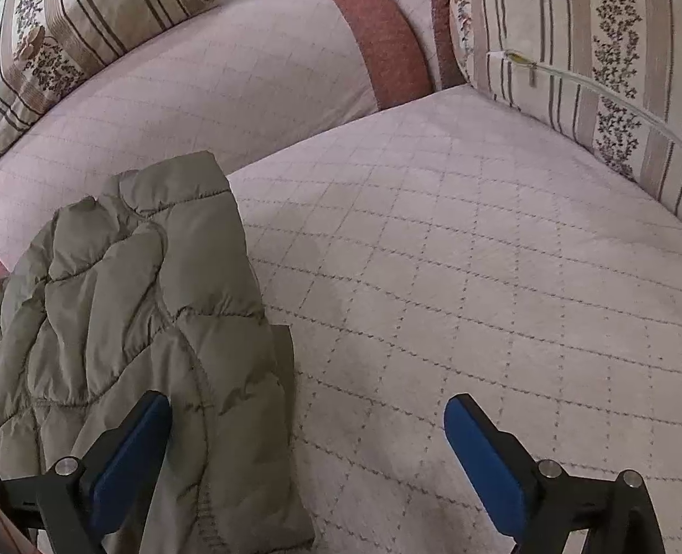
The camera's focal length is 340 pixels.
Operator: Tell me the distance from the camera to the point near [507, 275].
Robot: 0.21 m
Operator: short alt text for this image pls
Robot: Gripper over quilted cover beside puffy grey-green fabric
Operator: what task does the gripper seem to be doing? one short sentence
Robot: It seems to be handling or about to grab the puffy grey-green quilted fabric item.
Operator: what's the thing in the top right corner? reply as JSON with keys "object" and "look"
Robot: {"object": "cushion", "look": "striped with a dark floral pattern"}
